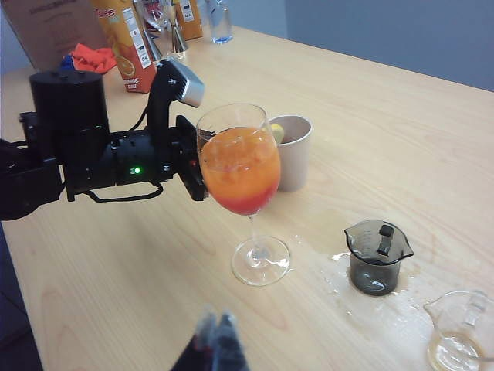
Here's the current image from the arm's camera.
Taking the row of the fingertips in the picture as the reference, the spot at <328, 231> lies above it.
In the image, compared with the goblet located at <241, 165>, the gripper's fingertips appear lower.
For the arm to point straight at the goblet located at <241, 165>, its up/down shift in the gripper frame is 2 inches down.
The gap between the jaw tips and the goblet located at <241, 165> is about 8 inches.
